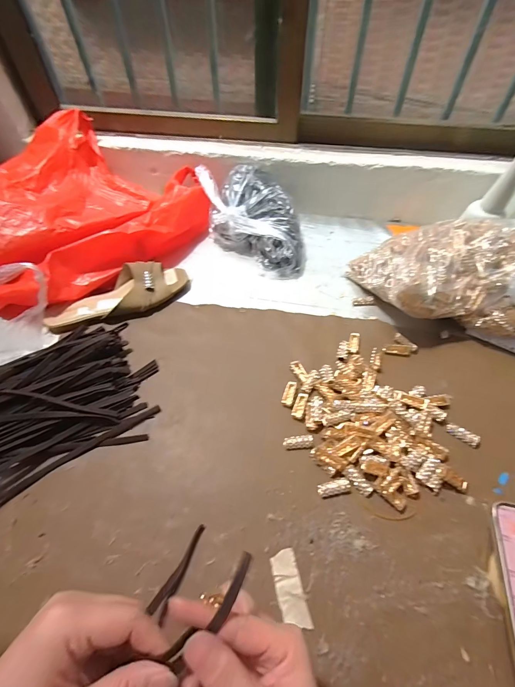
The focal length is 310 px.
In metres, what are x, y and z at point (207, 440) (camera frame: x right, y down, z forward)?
(-0.065, 0.126, 0.399)

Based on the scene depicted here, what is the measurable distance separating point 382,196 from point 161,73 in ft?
2.05

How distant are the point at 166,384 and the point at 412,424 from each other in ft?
1.09

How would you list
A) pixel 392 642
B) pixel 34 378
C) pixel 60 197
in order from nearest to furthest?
pixel 392 642, pixel 34 378, pixel 60 197

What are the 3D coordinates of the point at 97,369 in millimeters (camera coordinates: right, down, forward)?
(-217, 36, 418)

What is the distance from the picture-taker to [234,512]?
13.59 inches

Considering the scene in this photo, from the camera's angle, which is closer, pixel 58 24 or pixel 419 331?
pixel 419 331

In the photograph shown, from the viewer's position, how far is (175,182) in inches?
25.10

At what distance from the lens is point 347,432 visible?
15.10 inches

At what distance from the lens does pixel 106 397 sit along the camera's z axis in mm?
414

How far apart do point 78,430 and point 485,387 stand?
1.816 feet

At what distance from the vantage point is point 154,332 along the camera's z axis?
501 millimetres

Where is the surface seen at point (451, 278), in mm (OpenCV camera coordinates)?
(287, -95, 456)

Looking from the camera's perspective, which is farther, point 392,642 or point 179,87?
point 179,87

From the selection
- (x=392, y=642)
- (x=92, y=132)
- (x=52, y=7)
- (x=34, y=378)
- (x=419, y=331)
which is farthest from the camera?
(x=52, y=7)

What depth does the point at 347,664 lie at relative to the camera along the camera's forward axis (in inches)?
10.63

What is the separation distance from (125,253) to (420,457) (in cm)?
56.4

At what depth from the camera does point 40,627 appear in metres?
0.18

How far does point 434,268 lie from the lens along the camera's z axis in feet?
1.49

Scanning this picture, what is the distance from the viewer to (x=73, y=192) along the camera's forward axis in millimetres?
606

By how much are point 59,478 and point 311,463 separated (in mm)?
300

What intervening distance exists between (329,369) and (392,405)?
0.10 m
